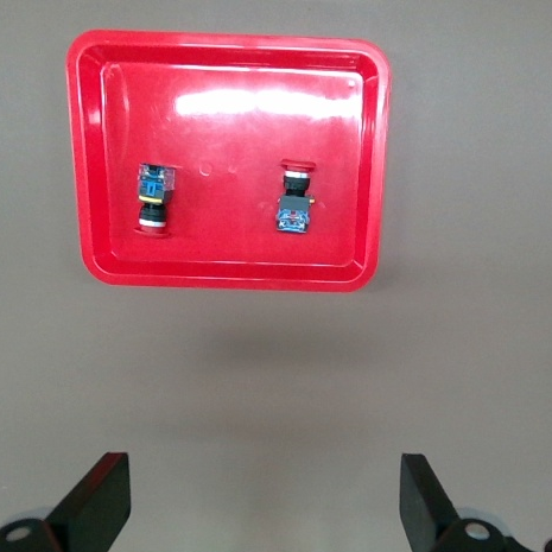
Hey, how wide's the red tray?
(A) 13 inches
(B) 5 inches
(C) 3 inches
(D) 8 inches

A

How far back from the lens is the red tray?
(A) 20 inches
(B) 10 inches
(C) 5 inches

A

